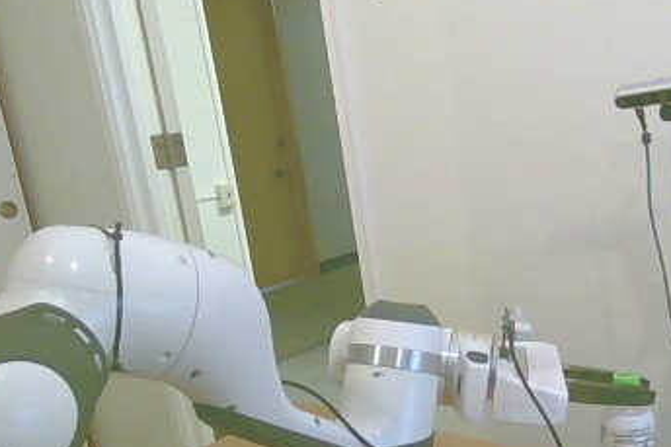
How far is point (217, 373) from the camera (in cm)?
61.3
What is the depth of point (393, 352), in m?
0.733
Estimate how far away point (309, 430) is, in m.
0.678
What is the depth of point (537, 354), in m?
0.884
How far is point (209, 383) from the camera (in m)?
0.616
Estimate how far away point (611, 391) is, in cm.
81.8
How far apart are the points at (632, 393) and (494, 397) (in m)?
0.159
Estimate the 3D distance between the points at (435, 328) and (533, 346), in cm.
20.4
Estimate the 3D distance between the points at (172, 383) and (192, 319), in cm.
6.9
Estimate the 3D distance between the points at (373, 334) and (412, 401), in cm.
7.4
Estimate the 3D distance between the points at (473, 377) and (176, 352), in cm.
30.5
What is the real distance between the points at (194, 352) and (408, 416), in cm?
22.3
